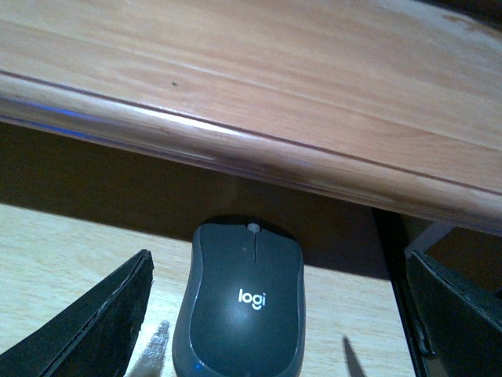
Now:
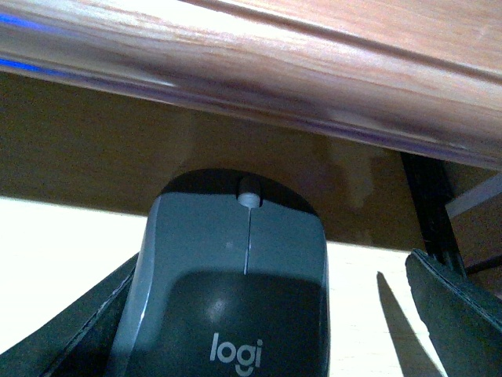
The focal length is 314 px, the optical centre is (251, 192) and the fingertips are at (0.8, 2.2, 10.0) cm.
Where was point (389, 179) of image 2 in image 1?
[364, 231]
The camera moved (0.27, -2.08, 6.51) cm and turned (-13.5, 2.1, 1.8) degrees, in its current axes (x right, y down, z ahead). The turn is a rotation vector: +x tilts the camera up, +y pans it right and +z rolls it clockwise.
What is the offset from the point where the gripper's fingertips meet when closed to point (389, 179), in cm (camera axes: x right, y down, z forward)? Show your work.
Match in image 1: (364, 231)
Lens distortion: small
With the camera's turn undone = (364, 231) rotated by (13.5, -2.1, -1.8) degrees = (351, 153)
Disparity in x = 351 - 389 = -38 px
Pixels from centre = 351 - 251 = 100 px
Depth = (focal length * move right - pixels from centre * move ahead) / disparity = (314 * 0.27 - 100 * 6.51) / (-38) = (84.78 - 651) / (-38) = -566.22 / (-38) = 14.9 cm
Right of the camera = (x - centre x) * depth / focal length = (389 - 251) * 14.9 / 314 = 6.5 cm
Down from the camera = (y - centre y) * depth / focal length = (179 - 192) * 14.9 / 314 = -0.6 cm
From the fingertips = (right, down, depth) - fingertips = (6.5, -0.6, 14.9) - (0.8, 2.2, 10.0) = (5.7, -2.8, 4.9) cm
Between the fingers? no
